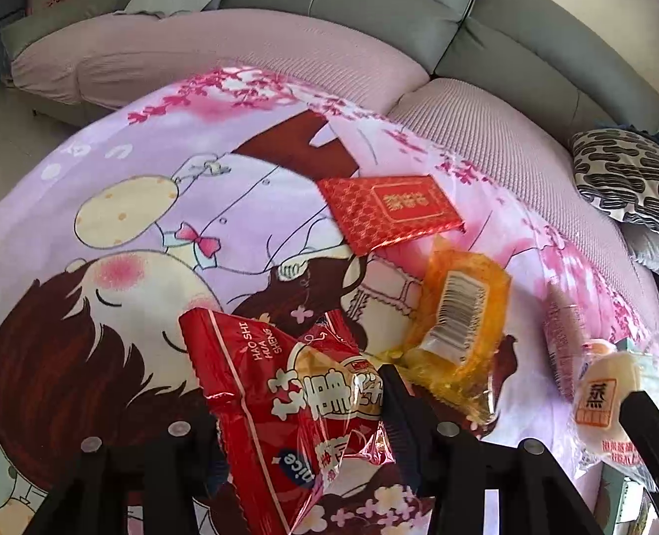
**depth of the surface at (382, 91)**
45.4 cm

**Kindly provide the distance between the crinkled red peanut packet at (307, 420) and the orange pack at (454, 335).**
8.5 cm

**Guess how far the surface at (206, 389) is from the lens.**
7.3 cm

**Of the crinkled red peanut packet at (307, 420) and the orange pack at (454, 335), which lies nearer to the camera?**
The crinkled red peanut packet

**From the camera, how far is the surface at (306, 364)?**
8.7 cm

**how far between the surface at (300, 385) and the surface at (306, 364)**
0.7 cm

